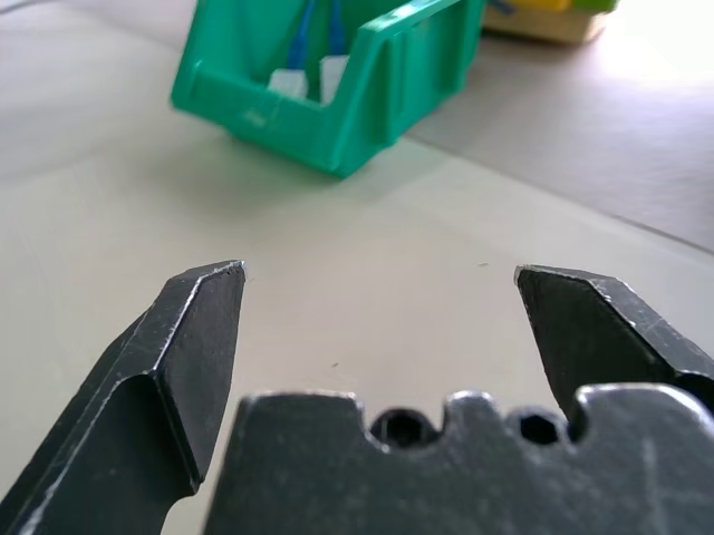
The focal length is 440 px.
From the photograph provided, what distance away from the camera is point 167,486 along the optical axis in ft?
0.212

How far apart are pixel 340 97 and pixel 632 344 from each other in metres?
0.193

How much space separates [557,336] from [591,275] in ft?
0.047

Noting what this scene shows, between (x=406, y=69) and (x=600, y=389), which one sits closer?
(x=600, y=389)

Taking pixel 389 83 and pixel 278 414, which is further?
pixel 389 83

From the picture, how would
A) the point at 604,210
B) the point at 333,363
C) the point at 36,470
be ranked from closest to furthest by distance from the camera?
the point at 36,470 → the point at 333,363 → the point at 604,210

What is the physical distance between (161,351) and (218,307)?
2.2 cm

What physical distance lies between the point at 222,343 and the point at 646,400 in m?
0.068

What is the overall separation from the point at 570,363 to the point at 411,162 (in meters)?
0.208

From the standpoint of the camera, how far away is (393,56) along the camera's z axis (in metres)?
0.232

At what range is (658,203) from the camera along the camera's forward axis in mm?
231

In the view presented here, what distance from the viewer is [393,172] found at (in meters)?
0.265

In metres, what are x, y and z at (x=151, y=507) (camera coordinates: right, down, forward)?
(-0.028, 0.034, 0.061)

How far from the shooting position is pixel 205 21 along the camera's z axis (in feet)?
0.826

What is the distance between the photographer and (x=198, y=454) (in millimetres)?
67

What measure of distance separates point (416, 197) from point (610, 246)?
9.9cm

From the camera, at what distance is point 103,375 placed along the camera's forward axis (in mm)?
59

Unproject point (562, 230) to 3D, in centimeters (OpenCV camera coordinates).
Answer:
(10.6, -1.9, 22.0)

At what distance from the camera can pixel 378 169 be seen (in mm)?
267

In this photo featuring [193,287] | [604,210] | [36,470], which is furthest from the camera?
[604,210]

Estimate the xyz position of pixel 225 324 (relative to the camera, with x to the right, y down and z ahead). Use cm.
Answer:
(-2.5, 1.2, 8.8)

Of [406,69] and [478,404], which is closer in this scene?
[478,404]

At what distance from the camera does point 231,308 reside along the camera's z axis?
0.093 metres
